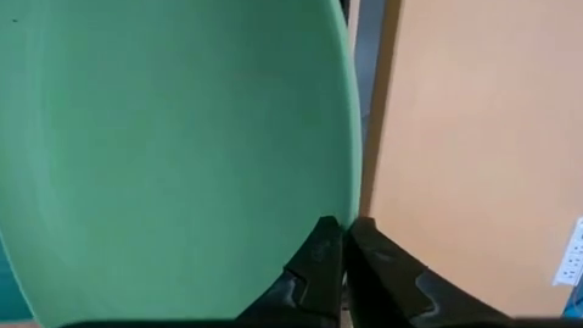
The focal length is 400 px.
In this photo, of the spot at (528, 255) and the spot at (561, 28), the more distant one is the spot at (528, 255).
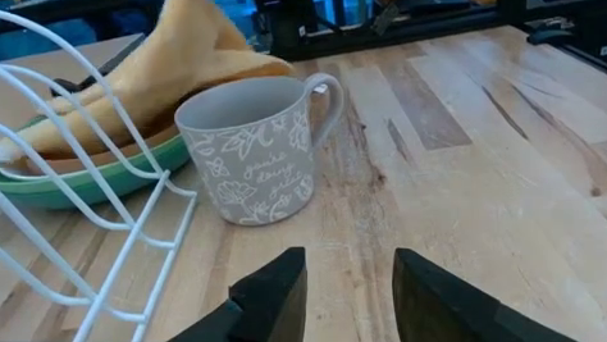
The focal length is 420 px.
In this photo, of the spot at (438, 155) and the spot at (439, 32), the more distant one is the spot at (439, 32).
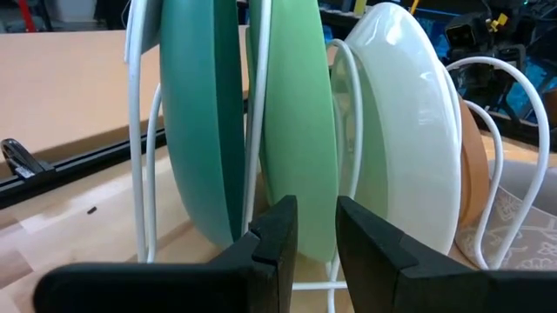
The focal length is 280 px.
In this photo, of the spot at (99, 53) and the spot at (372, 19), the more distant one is the spot at (99, 53).
